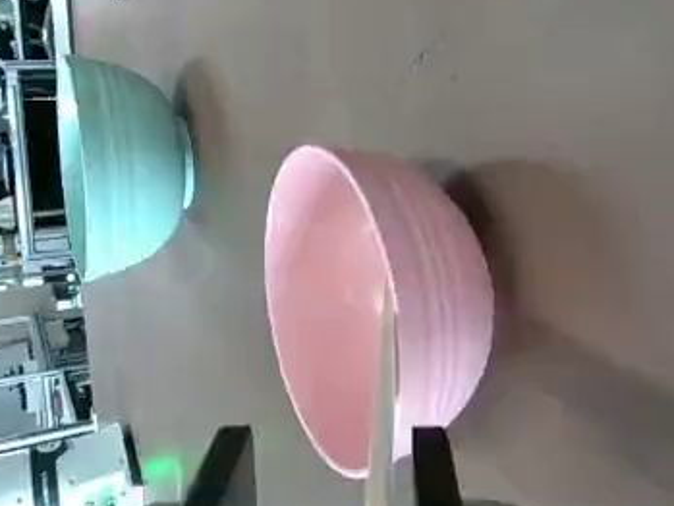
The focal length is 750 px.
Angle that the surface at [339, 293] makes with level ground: 64°
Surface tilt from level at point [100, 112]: 74°
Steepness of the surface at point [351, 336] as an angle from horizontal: 63°
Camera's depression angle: 23°
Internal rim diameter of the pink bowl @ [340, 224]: 11 centimeters
